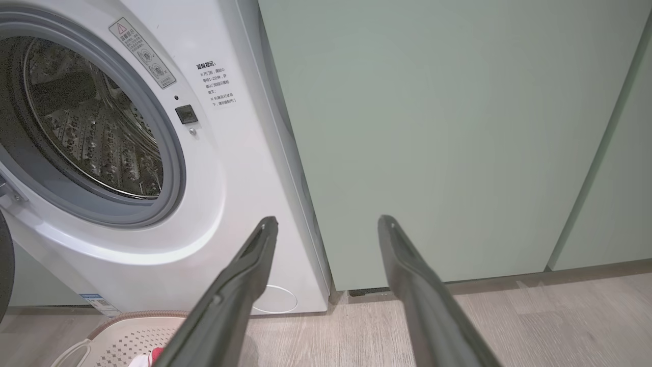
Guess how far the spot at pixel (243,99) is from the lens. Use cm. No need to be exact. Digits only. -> 30
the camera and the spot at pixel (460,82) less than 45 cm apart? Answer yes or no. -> yes
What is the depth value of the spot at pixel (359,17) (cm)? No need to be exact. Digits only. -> 26
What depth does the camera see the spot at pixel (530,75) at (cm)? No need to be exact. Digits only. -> 29
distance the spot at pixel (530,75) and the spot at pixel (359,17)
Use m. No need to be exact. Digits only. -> 0.21
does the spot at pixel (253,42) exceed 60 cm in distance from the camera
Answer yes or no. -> no
